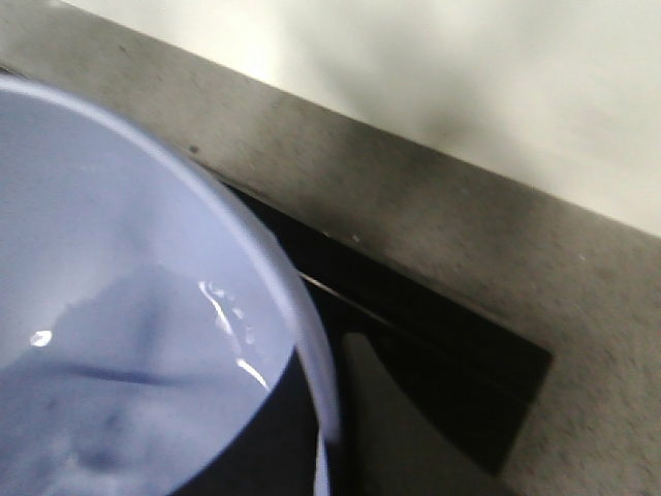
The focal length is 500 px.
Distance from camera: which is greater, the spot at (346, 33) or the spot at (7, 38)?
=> The spot at (7, 38) sits farther back.
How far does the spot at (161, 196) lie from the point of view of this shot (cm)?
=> Maybe 15.6 centimetres.
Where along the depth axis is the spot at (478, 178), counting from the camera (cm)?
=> It's about 39.1 centimetres away.
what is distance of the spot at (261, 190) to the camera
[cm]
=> About 42.8 centimetres from the camera.
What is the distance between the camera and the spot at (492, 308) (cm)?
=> Its depth is about 34.8 centimetres.
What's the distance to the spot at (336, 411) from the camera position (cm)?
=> The spot at (336, 411) sits about 9.4 centimetres away.
